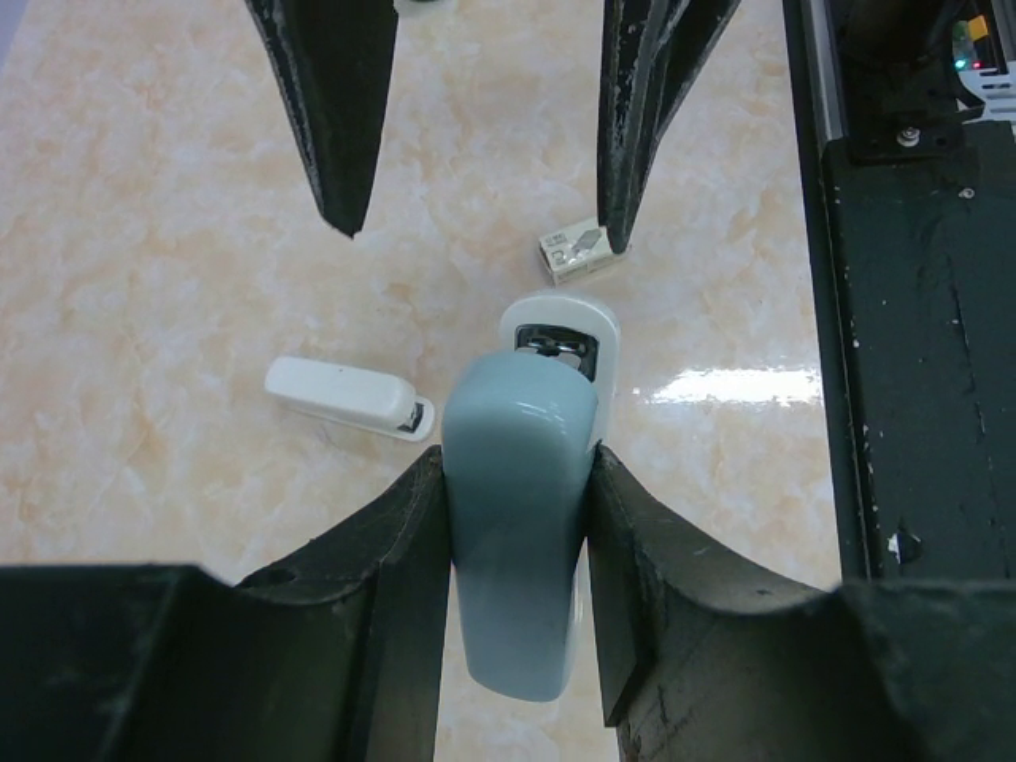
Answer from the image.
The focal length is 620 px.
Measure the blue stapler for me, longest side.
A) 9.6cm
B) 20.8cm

A)

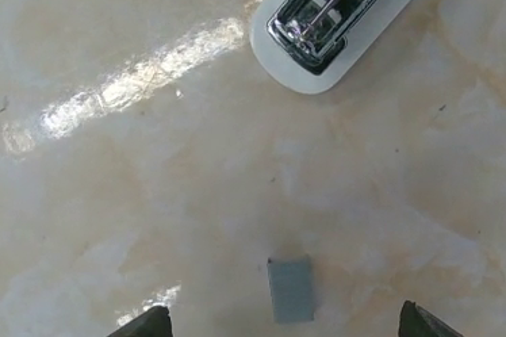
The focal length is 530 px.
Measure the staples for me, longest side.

2.2cm

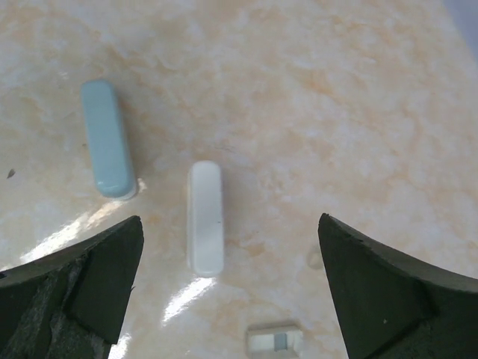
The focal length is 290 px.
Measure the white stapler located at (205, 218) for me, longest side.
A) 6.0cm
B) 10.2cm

B)

